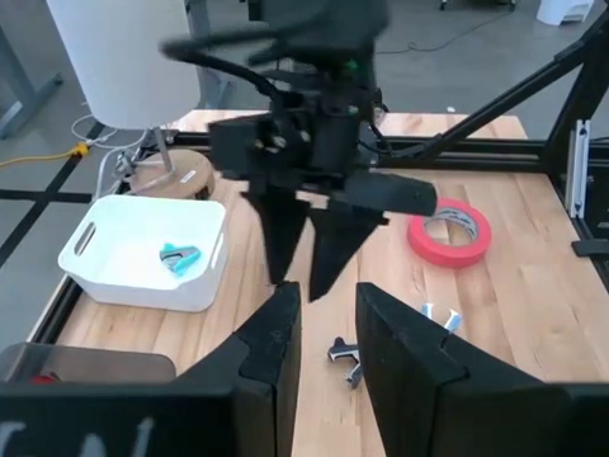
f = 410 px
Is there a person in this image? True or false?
False.
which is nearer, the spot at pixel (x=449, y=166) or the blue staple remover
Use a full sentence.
Of the spot at pixel (x=449, y=166) and the blue staple remover, nearest the camera position is the blue staple remover.
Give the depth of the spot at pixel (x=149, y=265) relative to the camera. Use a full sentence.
The z-distance from the camera to the spot at pixel (x=149, y=265) is 58.3 centimeters.
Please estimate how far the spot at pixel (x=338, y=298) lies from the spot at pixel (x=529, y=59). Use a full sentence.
The spot at pixel (x=338, y=298) and the spot at pixel (x=529, y=59) sit about 300.6 centimeters from each other.
